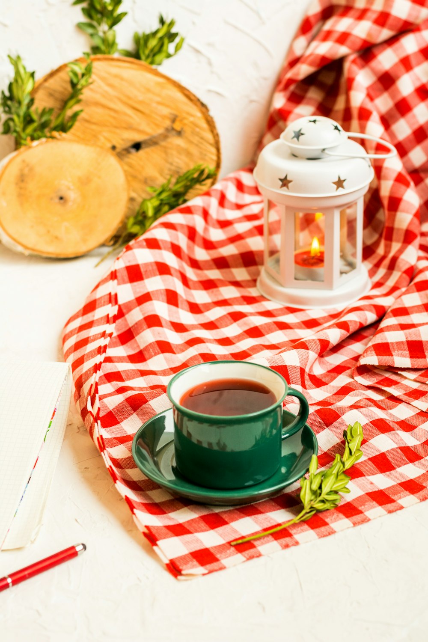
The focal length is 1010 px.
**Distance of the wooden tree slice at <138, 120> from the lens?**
Roughly 1033 millimetres

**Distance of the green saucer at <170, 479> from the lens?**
Roughly 654 millimetres

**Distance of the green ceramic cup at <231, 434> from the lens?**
Roughly 628 millimetres

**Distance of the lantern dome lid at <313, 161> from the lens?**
Roughly 855 millimetres

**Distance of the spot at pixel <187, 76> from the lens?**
Roughly 1063 millimetres

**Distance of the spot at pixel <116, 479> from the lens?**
Roughly 665 millimetres

